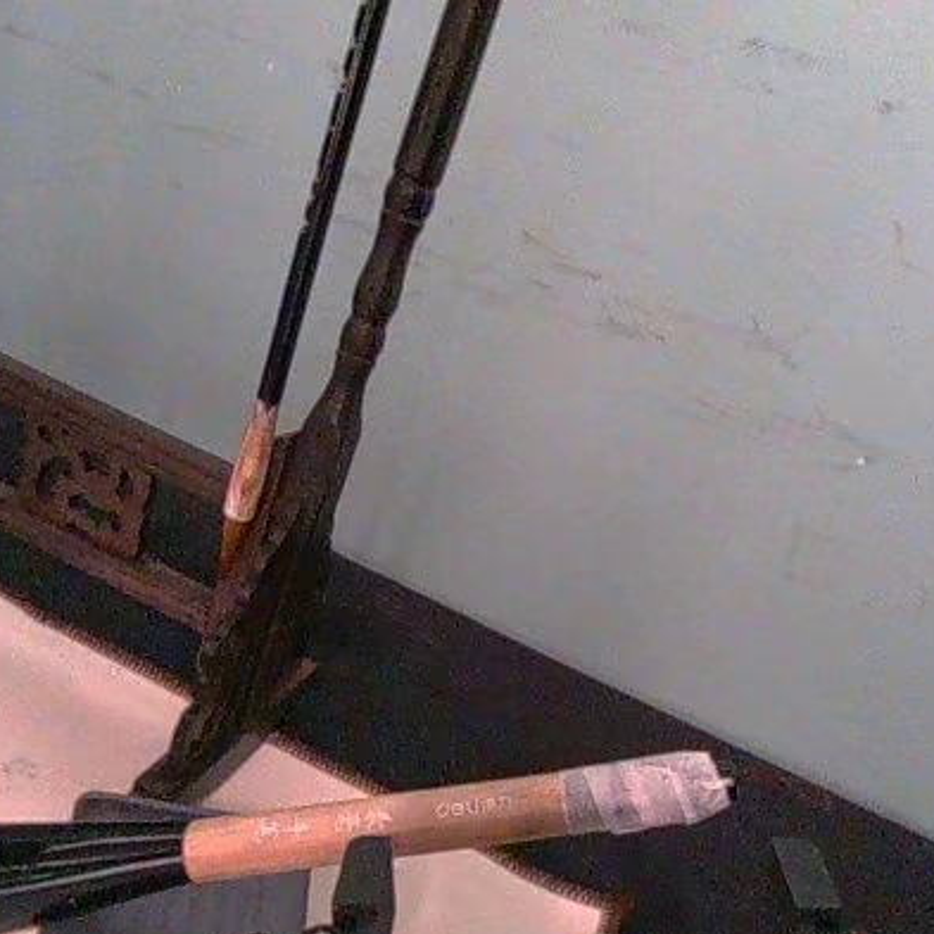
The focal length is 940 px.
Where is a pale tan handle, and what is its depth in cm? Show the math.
Pixel: (678, 785)
Edges: (185, 853), (724, 783)
Size in the image = √((724 − 185)² + (853 − 783)²) = 544 px
Real size ≈ 11.2 cm
Distance from the camera = focal length × real size / size in the image = 940 × 11.2 / 544 = 19.4 cm
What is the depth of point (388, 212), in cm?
24.8
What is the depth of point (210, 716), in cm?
29.0
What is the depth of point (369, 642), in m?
0.430
